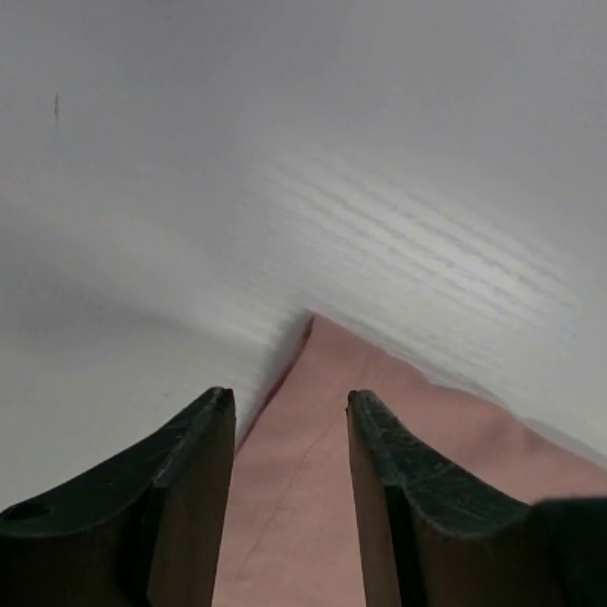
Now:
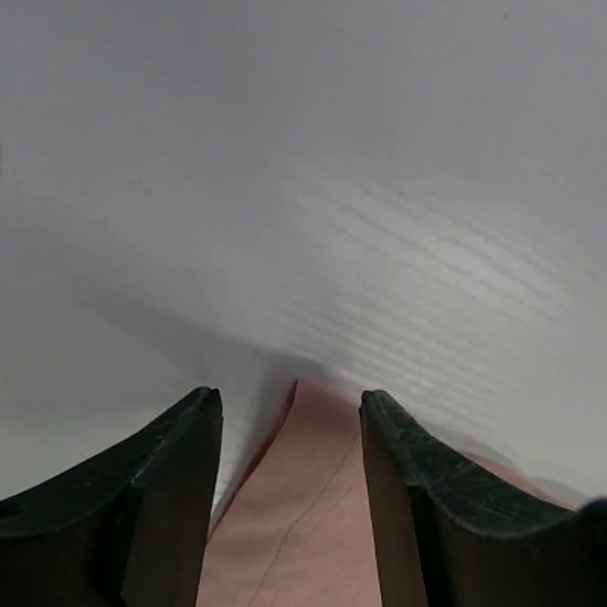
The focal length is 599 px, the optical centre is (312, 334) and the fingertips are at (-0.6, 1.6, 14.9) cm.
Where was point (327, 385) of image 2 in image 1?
[340, 322]
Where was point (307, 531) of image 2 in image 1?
[321, 457]
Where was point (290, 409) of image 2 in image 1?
[306, 343]
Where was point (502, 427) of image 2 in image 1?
[497, 370]
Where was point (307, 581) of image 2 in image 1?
[317, 508]
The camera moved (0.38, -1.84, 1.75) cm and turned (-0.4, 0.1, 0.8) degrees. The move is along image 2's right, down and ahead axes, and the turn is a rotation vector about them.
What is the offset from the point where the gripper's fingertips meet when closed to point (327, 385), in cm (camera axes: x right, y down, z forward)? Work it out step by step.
Same point in image 1: (340, 322)
Lens distortion: small
Without the rotation = (340, 322) rotated by (0.4, -0.1, -0.8) degrees = (339, 317)
Disparity in y = 317 - 385 = -68 px
Pixels from centre = 317 - 334 = -17 px
Depth = (focal length * move down - pixels from centre * move ahead) / disparity = (599 * (-1.84) - (-17) * 1.75) / (-68) = (-1102.16 - (-29.75)) / (-68) = -1072.41 / (-68) = 15.8 cm
Right of the camera = (x - centre x) * depth / focal length = (327 - 312) * 15.8 / 599 = 0.4 cm
Down from the camera = (y - centre y) * depth / focal length = (385 - 334) * 15.8 / 599 = 1.3 cm
From the fingertips = (right, down, depth) - fingertips = (0.4, 1.3, 15.8) - (-0.6, 1.6, 14.9) = (1.0, -0.3, 0.9) cm
Between the fingers? maybe
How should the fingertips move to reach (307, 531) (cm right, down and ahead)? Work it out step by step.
Same point in image 1: (321, 457)
Lens distortion: small
Without the rotation = (321, 457) rotated by (0.4, -0.1, -0.8) degrees = (322, 453)
Disparity in y = 453 - 531 = -78 px
Pixels from centre = 453 - 334 = 119 px
Depth = (focal length * move down - pixels from centre * move ahead) / disparity = (599 * (-1.84) - 119 * 1.75) / (-78) = (-1102.16 - 208.25) / (-78) = -1310.41 / (-78) = 16.8 cm
Right of the camera = (x - centre x) * depth / focal length = (307 - 312) * 16.8 / 599 = -0.1 cm
Down from the camera = (y - centre y) * depth / focal length = (531 - 334) * 16.8 / 599 = 5.5 cm
From the fingertips = (right, down, depth) - fingertips = (-0.1, 5.5, 16.8) - (-0.6, 1.6, 14.9) = (0.5, 3.9, 1.9) cm
Between the fingers? no
